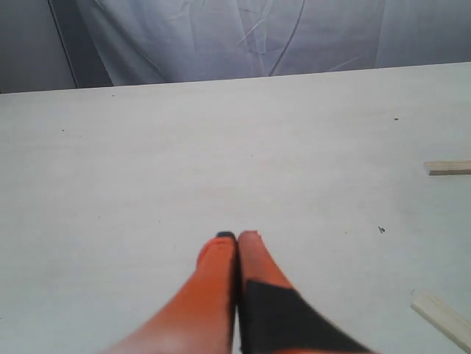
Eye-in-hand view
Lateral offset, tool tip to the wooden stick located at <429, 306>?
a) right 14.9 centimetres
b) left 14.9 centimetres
a

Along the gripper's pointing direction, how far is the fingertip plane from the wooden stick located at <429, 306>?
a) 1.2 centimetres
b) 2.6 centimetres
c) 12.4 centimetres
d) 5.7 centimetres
c

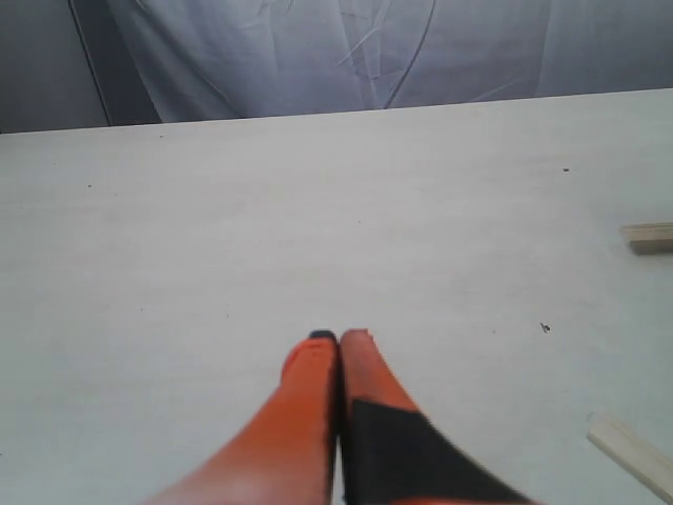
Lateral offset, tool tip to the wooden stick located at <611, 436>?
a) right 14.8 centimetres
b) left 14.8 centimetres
a

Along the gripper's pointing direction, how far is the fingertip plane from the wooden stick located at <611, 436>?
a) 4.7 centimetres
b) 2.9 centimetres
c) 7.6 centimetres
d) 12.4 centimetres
d

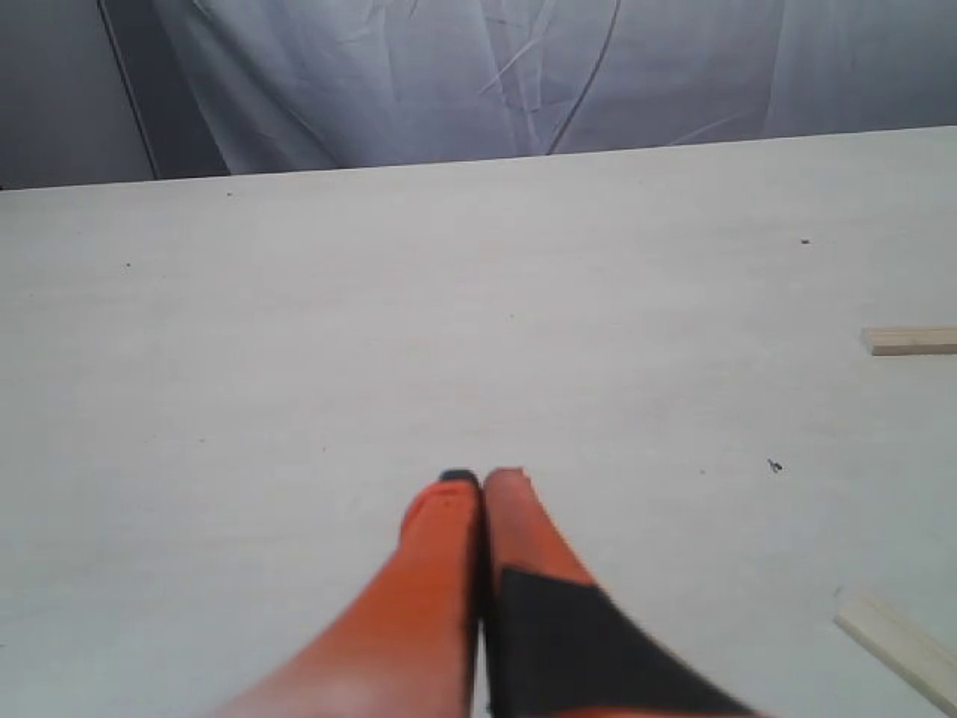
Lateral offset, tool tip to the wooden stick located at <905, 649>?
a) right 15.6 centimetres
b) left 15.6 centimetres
a

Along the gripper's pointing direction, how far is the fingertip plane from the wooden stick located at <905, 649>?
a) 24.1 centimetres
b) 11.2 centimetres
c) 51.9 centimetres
b

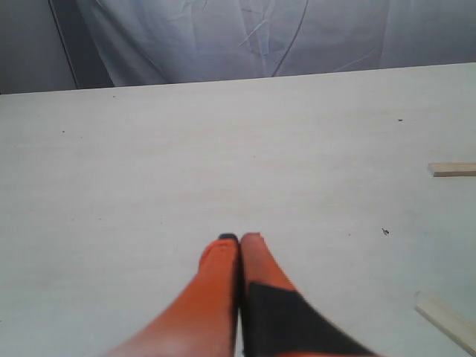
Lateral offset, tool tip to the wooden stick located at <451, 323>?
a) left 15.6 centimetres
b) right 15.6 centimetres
b

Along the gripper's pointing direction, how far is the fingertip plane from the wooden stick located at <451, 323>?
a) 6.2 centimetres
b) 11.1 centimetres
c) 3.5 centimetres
b

